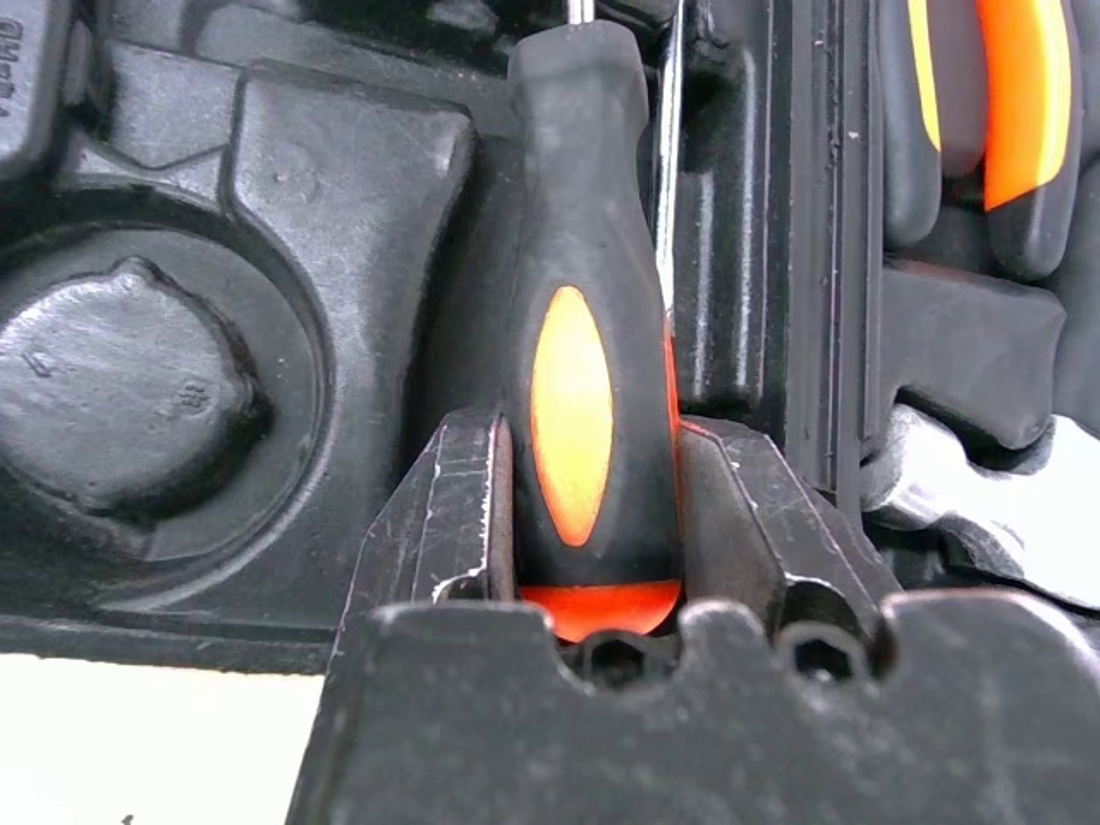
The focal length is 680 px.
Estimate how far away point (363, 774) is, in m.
0.039
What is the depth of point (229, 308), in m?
0.095
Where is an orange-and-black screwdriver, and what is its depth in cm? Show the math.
Pixel: (581, 403)
Edge pixels: (510, 324), (661, 314)
Size in pixels = √((661 − 510)² + (324 − 314)²) = 151 px
Physical size ≈ 2.0 cm
Depth = focal length × physical size / size in pixels = 680 × 2.0 / 151 = 9.0 cm
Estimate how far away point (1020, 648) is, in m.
0.046
